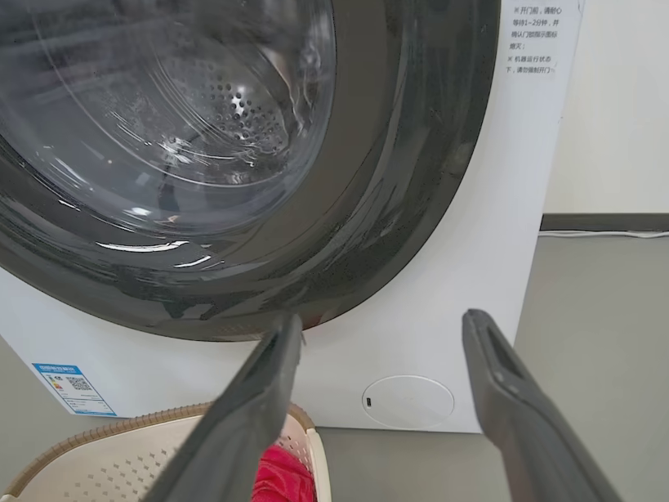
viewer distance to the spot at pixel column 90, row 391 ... 53.8 cm
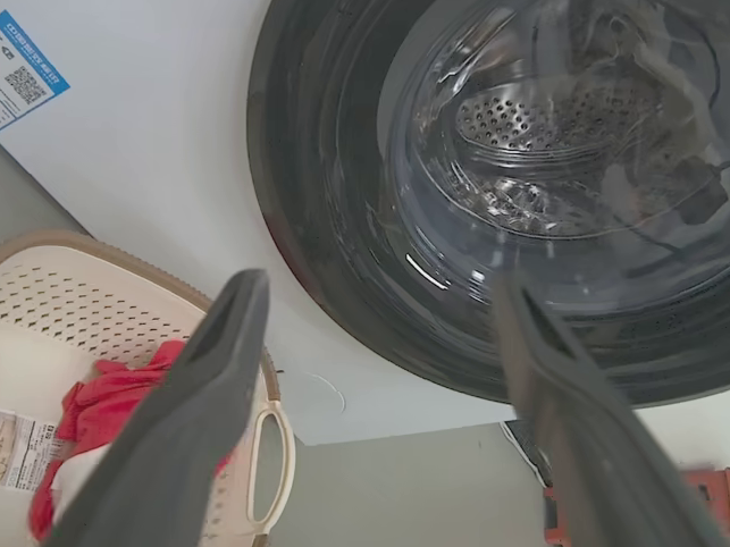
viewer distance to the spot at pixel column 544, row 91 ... 38.0 cm
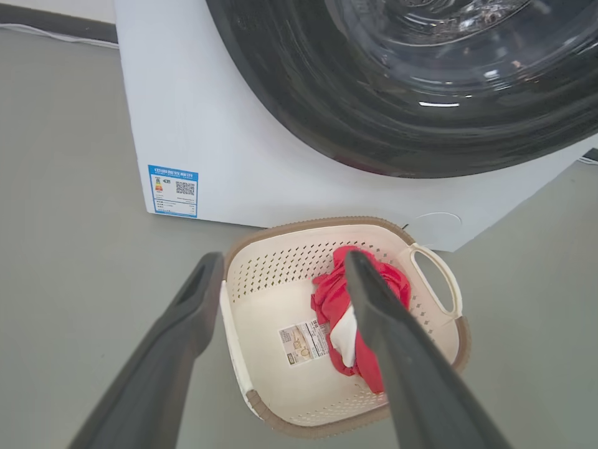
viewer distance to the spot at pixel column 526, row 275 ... 68.0 cm
